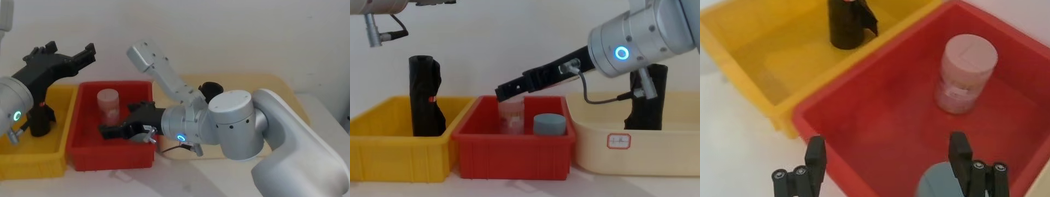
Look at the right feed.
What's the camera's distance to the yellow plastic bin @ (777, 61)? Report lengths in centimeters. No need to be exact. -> ~38 centimeters.
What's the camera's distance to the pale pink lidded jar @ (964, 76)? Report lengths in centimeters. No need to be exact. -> ~28 centimeters.
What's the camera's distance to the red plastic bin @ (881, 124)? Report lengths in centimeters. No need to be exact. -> ~32 centimeters.
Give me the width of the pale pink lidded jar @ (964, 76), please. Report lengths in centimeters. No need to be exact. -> ~5 centimeters.
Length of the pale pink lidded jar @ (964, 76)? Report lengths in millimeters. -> ~88 millimeters.
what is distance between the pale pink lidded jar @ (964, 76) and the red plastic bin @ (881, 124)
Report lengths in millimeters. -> ~104 millimeters.
